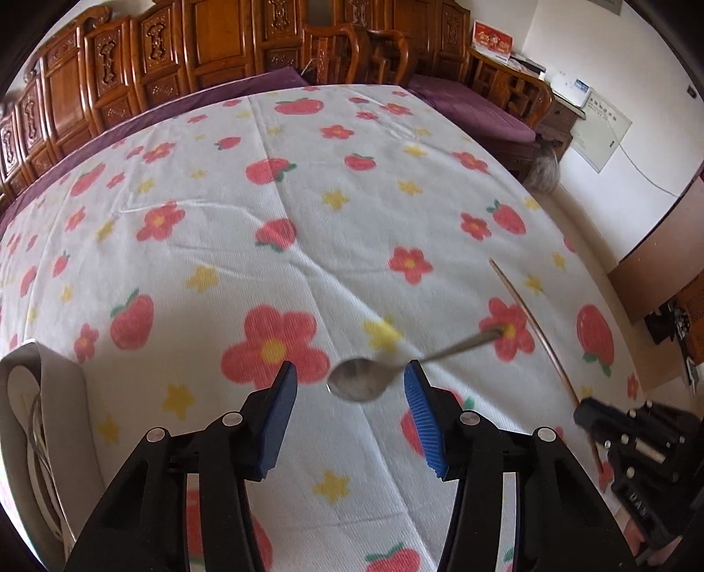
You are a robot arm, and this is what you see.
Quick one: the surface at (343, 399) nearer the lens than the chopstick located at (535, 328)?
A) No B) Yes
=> B
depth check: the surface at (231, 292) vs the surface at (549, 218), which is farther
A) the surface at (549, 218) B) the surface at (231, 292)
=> A
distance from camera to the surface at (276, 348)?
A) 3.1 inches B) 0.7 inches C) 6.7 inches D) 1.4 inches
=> C
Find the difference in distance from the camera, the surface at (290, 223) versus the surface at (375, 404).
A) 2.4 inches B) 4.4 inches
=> A
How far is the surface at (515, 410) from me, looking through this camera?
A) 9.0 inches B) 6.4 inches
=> B
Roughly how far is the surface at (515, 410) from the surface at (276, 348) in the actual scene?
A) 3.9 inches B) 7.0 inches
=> B
